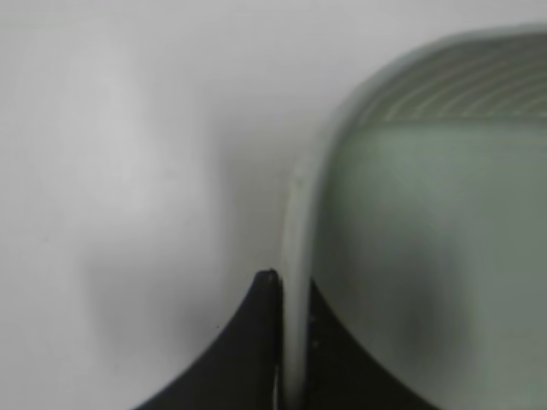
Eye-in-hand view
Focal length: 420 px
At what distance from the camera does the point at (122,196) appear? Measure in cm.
The depth is 15.9cm.
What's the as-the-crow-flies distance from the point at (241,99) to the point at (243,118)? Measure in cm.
Straight line: 0.7cm.
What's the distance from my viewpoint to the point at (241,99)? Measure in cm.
About 16.1cm from the camera.
